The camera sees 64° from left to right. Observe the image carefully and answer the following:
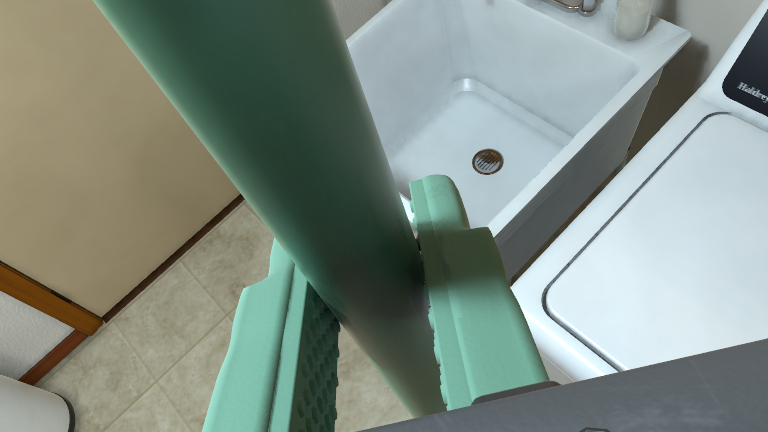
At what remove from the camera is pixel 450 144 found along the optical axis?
159.7cm

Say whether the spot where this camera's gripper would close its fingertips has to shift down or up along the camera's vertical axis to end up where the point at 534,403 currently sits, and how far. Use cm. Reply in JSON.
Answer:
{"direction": "down", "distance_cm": 1.6}

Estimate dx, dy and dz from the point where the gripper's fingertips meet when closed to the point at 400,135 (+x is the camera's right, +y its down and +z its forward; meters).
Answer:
(0.046, -0.217, 1.480)

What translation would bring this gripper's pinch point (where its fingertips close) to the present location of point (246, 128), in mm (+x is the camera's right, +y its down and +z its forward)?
(-13, -12, -85)

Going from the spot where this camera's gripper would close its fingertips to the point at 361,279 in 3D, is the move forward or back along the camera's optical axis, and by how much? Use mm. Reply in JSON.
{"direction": "back", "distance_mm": 49}

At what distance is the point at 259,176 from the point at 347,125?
1.3 cm

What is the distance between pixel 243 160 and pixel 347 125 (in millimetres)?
13

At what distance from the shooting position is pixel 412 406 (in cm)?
18.4

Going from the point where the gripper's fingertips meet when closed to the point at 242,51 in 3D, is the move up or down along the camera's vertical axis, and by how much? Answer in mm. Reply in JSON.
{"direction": "up", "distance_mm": 19}

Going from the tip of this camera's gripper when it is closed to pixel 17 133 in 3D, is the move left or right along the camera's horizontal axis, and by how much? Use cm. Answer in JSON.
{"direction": "left", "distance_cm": 92.9}

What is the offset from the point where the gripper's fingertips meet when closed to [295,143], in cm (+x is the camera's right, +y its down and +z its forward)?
(-0.8, -1.1, -8.1)

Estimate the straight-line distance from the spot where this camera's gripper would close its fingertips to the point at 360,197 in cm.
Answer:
6.6

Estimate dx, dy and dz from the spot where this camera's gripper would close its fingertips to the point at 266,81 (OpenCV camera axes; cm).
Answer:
(-0.9, -1.7, -9.0)

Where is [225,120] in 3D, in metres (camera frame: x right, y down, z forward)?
(-0.017, -0.010, 0.067)

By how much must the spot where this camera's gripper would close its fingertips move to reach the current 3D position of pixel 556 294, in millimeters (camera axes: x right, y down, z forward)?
(243, 107, 704)

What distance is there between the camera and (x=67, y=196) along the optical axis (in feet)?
5.787

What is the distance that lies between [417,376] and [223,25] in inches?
4.60

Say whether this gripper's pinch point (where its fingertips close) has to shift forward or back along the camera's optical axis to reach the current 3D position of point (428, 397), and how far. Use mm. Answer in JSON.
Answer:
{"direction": "forward", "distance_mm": 20}

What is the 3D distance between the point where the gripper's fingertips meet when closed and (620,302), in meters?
0.760

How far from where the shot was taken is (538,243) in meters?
1.369
